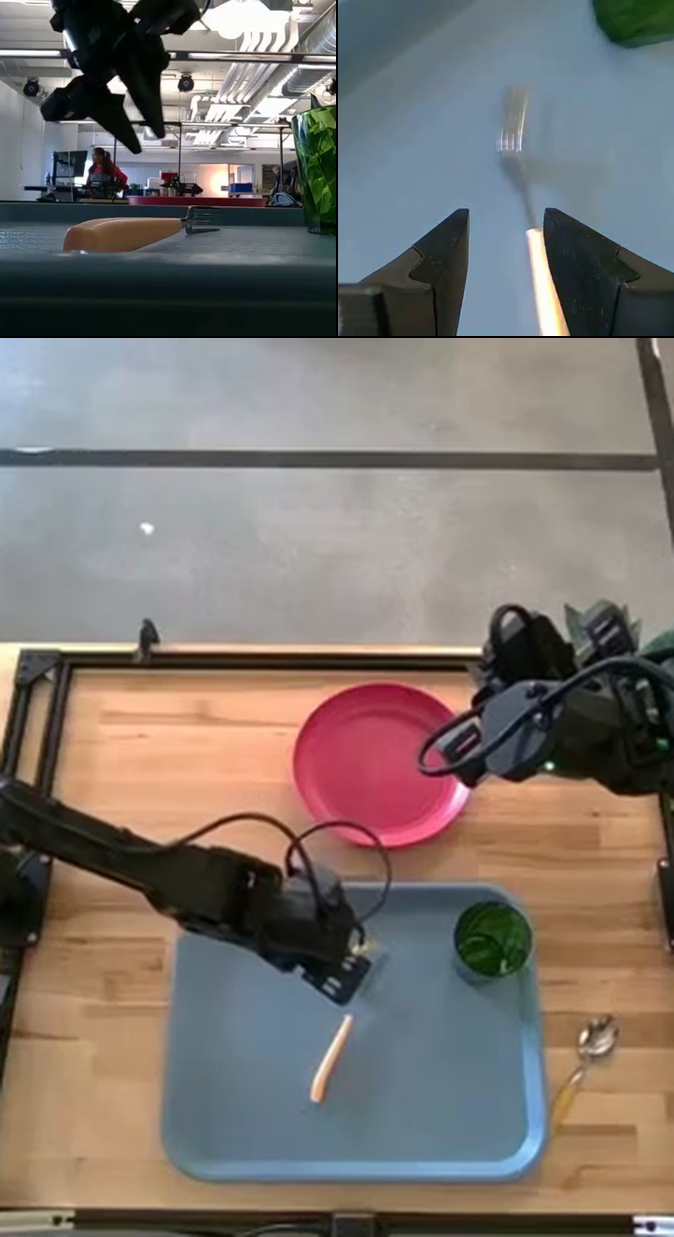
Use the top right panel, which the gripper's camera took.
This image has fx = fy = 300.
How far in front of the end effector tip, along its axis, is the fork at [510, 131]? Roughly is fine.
4 in.
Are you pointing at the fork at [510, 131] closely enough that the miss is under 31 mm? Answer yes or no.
Yes.
